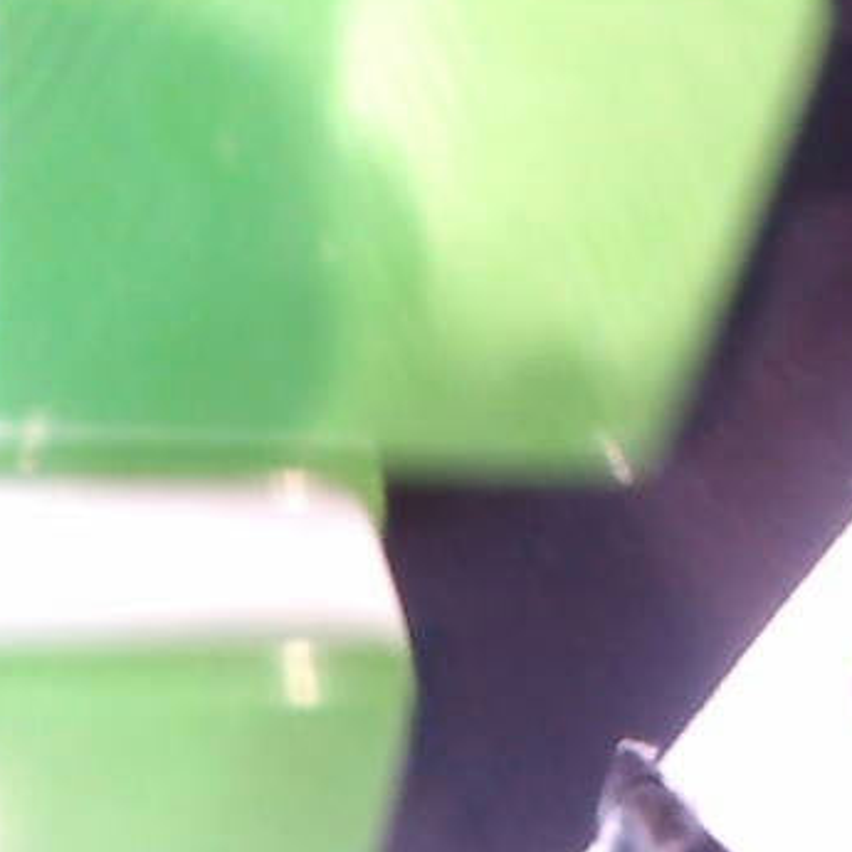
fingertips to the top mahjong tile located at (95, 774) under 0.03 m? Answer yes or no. yes
